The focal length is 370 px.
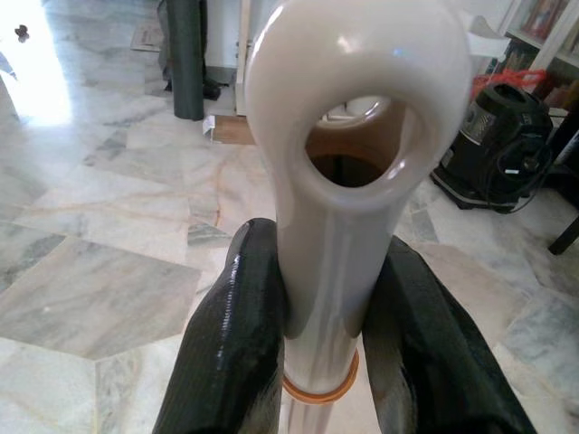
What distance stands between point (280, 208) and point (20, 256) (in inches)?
45.69

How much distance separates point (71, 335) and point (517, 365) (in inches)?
43.22

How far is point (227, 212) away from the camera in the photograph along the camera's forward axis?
1213mm

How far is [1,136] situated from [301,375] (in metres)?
1.656

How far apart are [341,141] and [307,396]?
75 millimetres

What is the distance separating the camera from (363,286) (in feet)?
0.234

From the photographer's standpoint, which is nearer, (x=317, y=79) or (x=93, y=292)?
(x=317, y=79)

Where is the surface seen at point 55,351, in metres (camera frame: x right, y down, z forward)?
(-0.526, 0.301, 0.809)

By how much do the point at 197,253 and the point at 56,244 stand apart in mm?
382

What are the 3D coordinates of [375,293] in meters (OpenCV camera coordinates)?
(0.017, 0.017, 0.078)

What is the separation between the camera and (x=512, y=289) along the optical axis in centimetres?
115.6

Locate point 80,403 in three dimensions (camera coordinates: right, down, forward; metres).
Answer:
(-0.433, 0.382, 0.742)

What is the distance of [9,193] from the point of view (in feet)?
3.700

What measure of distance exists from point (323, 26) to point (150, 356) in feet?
2.986

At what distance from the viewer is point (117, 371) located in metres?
0.797

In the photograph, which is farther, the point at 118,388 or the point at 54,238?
the point at 54,238

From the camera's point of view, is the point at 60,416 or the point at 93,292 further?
the point at 93,292

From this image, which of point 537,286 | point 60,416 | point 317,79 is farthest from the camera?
point 537,286

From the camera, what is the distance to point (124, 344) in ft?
2.762

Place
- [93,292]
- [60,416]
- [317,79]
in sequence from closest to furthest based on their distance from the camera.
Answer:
[317,79], [60,416], [93,292]

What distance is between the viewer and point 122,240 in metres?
1.061

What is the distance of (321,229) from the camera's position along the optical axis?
60 millimetres

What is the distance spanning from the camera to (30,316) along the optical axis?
2.809ft
